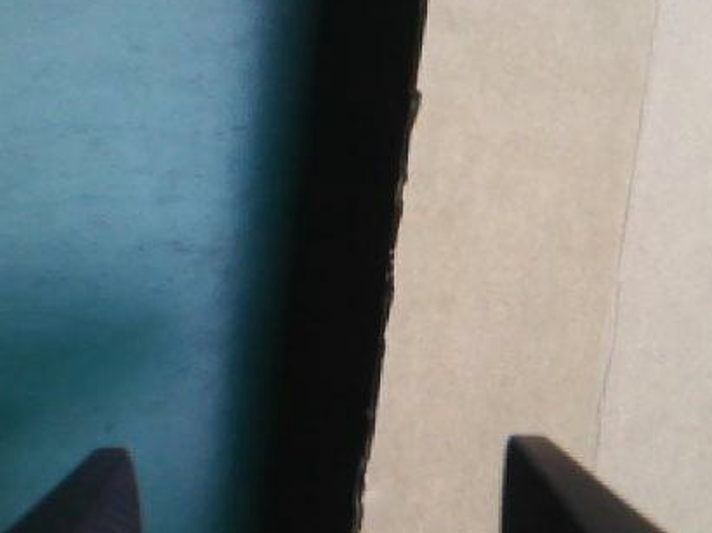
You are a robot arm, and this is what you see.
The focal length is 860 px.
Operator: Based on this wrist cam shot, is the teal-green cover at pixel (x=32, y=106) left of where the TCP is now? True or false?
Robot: True
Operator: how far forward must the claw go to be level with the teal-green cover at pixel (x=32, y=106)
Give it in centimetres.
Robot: 3.4
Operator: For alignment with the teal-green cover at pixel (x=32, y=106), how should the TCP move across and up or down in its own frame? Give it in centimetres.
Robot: 4.5 to the left / 5.0 up
